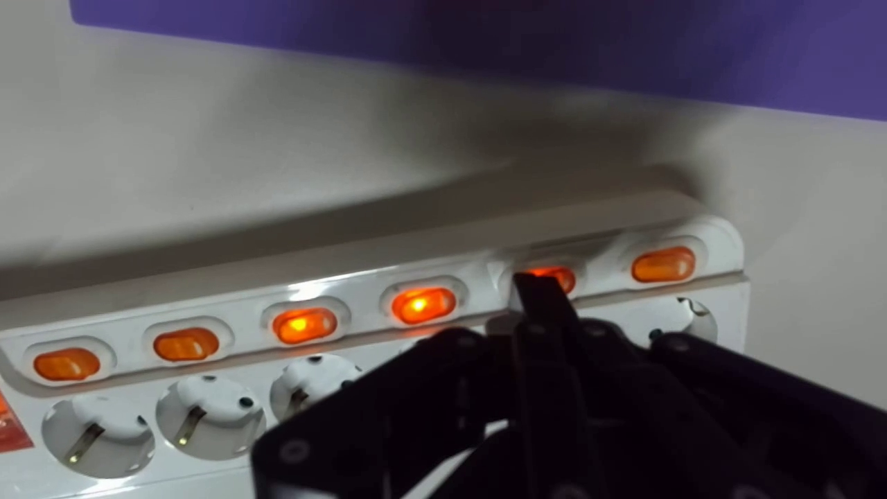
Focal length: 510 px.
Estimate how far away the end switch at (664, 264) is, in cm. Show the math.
Actual size: about 2.3 cm
Opposite edges: (630, 268), (696, 262)
Size in pixels = sqrt((696 - 630)^2 + (268 - 262)^2) = 66 px
Depth = focal length * actual size / size in pixels = 510 * 2.3 / 66 = 17.8 cm
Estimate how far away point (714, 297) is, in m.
0.175
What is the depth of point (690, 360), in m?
0.115
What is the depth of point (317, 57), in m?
0.177
